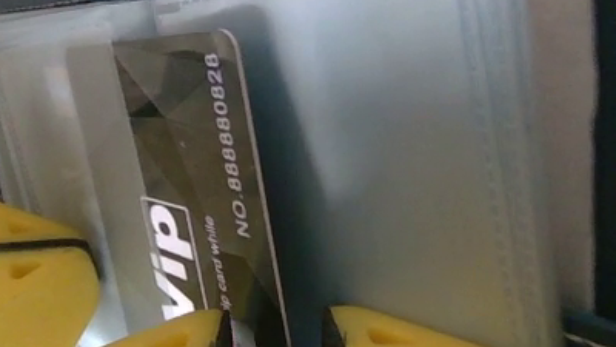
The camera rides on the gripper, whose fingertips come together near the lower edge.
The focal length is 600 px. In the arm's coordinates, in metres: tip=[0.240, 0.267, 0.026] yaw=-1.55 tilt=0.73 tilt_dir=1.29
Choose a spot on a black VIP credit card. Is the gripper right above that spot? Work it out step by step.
Black VIP credit card: at (182, 84)
Going straight down, the gripper lands at: (278, 335)
Error right in the picture ≈ -0.016 m
Error up in the picture ≈ 0.038 m
Picture right, in the arm's axes = (cos(yaw), sin(yaw)) = (cos(-1.55), sin(-1.55)) = (0.021, -1.000)
Picture up, in the arm's axes = (-sin(yaw), cos(yaw)) = (1.000, 0.021)
Move = error right · picture right + error up · picture up = -0.016 · (0.021, -1.000) + 0.038 · (1.000, 0.021) = (0.038, 0.017) m
New position = tip + move = (0.240, 0.267) + (0.038, 0.017) = (0.278, 0.284) m
Length of the move = √(0.038² + 0.017²) = 0.042 m
Lined up (within 0.02 m)? 0.042 ≥ 0.02, so no
